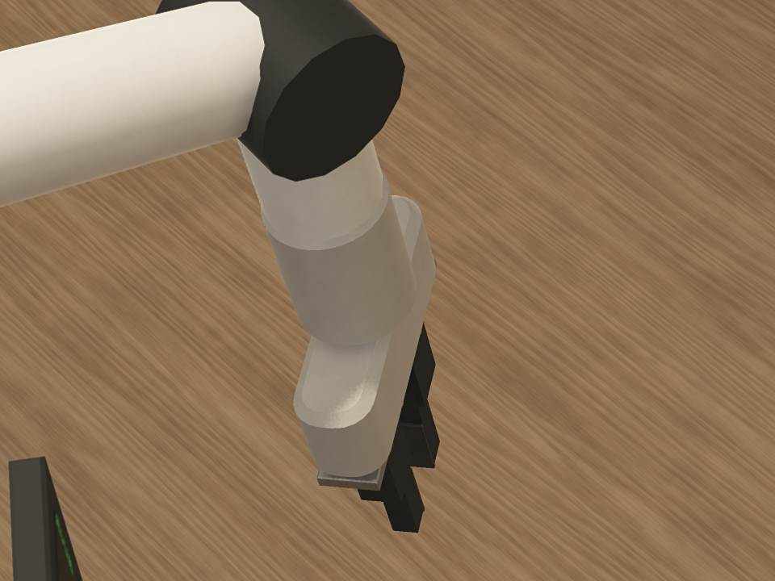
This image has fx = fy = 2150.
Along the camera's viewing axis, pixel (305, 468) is 2.12 m out.
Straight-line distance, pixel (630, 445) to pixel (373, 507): 0.26 m.
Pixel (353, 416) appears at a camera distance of 0.77 m.
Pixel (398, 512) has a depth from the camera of 0.88 m.
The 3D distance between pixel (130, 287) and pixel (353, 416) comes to 1.51 m.
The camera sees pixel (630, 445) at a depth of 2.12 m.
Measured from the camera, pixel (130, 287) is 2.26 m away.
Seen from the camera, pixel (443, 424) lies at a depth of 2.14 m.
